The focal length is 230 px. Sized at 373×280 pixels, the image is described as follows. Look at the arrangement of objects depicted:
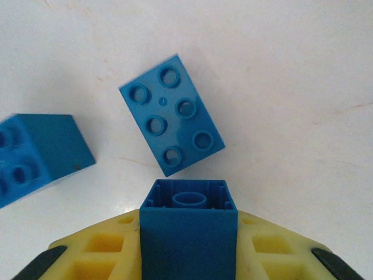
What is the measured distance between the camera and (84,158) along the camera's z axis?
0.395ft

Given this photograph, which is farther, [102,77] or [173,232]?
[102,77]

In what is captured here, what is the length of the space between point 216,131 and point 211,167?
2.8cm

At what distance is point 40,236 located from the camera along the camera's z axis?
0.139m

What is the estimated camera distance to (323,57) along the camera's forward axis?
0.113 metres

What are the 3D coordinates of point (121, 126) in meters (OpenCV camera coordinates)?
(-0.035, -0.008, 0.127)

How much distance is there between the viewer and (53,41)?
0.126 metres

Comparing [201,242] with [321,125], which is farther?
[321,125]

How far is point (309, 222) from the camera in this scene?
0.398 feet

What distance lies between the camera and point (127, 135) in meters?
0.127

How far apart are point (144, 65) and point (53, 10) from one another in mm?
59

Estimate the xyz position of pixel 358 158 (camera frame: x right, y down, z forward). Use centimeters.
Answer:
(8.8, 1.0, 11.6)

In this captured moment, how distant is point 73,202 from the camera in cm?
13.4

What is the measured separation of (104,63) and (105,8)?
0.029 meters

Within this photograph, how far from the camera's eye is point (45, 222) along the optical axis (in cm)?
13.7

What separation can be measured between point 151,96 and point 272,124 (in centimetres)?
6.3
